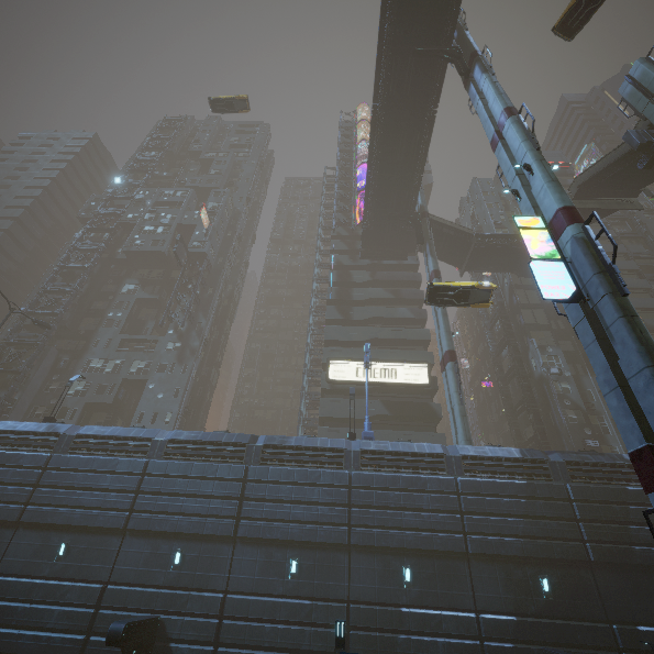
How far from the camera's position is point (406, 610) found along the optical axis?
55.2 feet

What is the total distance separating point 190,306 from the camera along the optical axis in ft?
142

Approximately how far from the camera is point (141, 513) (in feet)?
63.3

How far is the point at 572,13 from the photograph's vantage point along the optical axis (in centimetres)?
2166

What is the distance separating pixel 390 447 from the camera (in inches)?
861

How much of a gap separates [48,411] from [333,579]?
1447 inches

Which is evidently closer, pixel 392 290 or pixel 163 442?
pixel 163 442

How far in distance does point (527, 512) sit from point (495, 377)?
1202 inches

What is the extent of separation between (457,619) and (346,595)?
5.17 meters

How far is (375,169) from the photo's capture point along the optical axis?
36.4 metres

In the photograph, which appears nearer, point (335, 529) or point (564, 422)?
point (335, 529)

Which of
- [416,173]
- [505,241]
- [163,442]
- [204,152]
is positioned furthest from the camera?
[204,152]

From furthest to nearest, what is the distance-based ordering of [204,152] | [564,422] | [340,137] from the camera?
[204,152], [340,137], [564,422]

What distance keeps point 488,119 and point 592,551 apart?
961 inches

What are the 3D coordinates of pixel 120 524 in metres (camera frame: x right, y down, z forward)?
(-11.12, 10.62, 18.94)

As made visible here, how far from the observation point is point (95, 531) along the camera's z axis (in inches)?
746

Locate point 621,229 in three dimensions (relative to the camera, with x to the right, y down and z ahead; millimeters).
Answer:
(43099, -14370, 51886)

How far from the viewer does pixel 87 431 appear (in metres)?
22.6

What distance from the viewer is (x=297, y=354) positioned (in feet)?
225

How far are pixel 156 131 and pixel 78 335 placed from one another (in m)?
48.6

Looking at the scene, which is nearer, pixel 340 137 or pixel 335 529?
pixel 335 529

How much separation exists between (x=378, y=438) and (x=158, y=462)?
19.5 meters

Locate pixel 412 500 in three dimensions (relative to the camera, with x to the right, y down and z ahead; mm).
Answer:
(4691, 9510, 19542)
